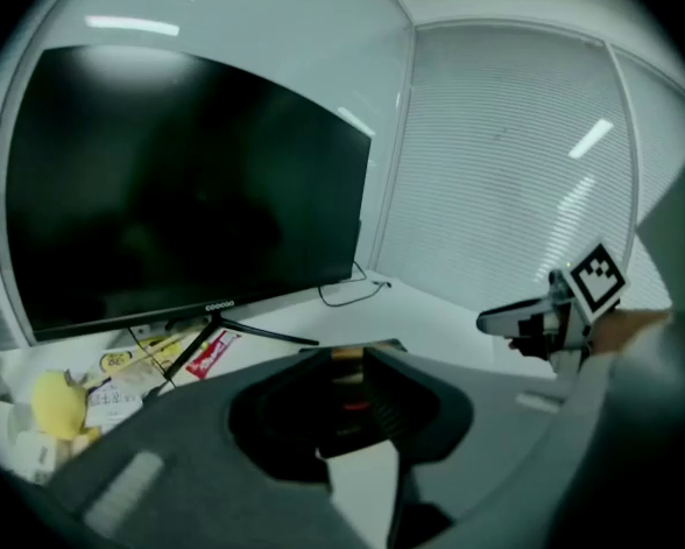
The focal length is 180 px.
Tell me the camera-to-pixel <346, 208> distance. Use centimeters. 35
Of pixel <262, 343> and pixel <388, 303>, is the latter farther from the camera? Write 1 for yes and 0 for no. 1
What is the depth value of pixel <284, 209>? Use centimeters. 25
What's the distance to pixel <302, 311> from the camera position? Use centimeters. 43
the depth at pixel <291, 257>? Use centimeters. 29
